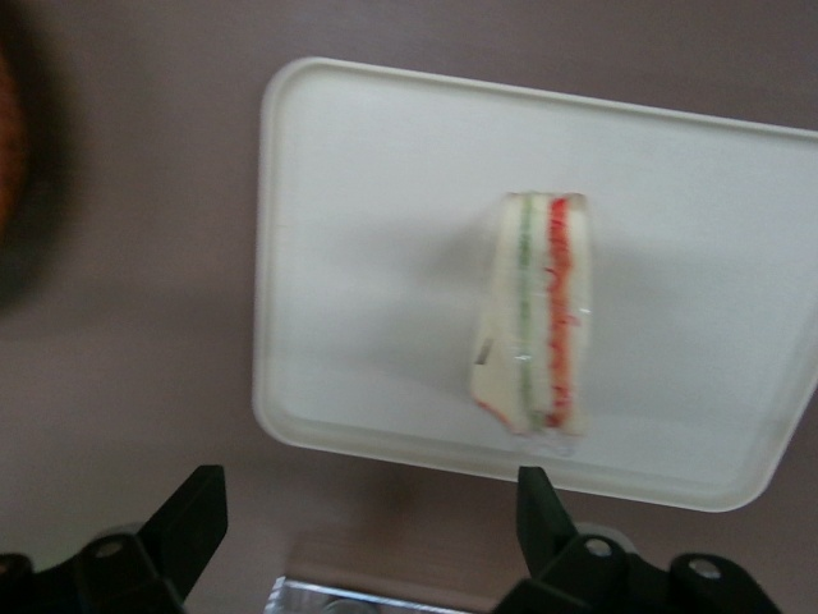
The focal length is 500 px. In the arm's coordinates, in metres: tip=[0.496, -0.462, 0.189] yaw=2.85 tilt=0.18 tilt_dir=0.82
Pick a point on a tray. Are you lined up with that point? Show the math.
Tray: pixel (370, 256)
Going straight down, the gripper lands at: (414, 303)
Offset right in the picture ≈ -0.030 m
Offset up in the picture ≈ 0.033 m
Picture right, in the arm's axes = (cos(yaw), sin(yaw)) = (cos(2.85), sin(2.85)) = (-0.958, 0.287)
Picture up, in the arm's axes = (-sin(yaw), cos(yaw)) = (-0.287, -0.958)
Move = offset right * picture right + offset up * picture up = -0.030 * (-0.958, 0.287) + 0.033 * (-0.287, -0.958) = (0.019, -0.040) m
New position = tip + move = (0.496, -0.462) + (0.019, -0.040) = (0.515, -0.502) m
Distance to move = sqrt(0.019^2 + (-0.040)^2) = 0.044 m
Lined up (within 0.02 m)? 0.044 >= 0.02, so no
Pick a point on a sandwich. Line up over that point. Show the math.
Sandwich: pixel (536, 314)
Going straight down, the gripper lands at: (414, 303)
Offset right in the picture ≈ 0.070 m
Offset up in the picture ≈ 0.016 m, ignoring height (the point only appears below the landing spot because of the viewpoint)
Picture right, in the arm's axes = (cos(yaw), sin(yaw)) = (cos(2.85), sin(2.85)) = (-0.958, 0.287)
Picture up, in the arm's axes = (-sin(yaw), cos(yaw)) = (-0.287, -0.958)
Move = offset right * picture right + offset up * picture up = 0.070 * (-0.958, 0.287) + 0.016 * (-0.287, -0.958) = (-0.072, 0.005) m
New position = tip + move = (0.496, -0.462) + (-0.072, 0.005) = (0.424, -0.457) m
Distance to move = sqrt((-0.072)^2 + 0.005^2) = 0.072 m
Lined up before the move (within 0.02 m)? 0.072 >= 0.02, so no
